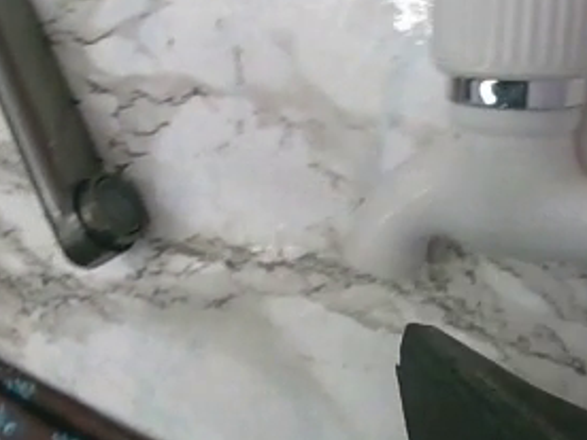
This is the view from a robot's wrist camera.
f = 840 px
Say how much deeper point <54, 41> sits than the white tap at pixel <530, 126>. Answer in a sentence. Taking the white tap at pixel <530, 126> as the reference, point <54, 41> is farther away by 9.6cm.
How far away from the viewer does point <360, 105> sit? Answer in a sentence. Point <360, 105> sits 22.8cm from the camera.
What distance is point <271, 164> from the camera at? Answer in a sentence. As far as I can tell, point <271, 164> is 24.3cm from the camera.
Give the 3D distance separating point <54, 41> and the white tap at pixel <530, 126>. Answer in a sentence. In the real scene, point <54, 41> and the white tap at pixel <530, 126> are separated by 16.8cm, point to point.
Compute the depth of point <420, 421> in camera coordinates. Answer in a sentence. In camera coordinates, point <420, 421> has a depth of 13.7cm.
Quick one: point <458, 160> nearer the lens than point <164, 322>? Yes.
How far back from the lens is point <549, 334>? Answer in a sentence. Seen from the camera, point <549, 334> lies at a depth of 21.0cm.
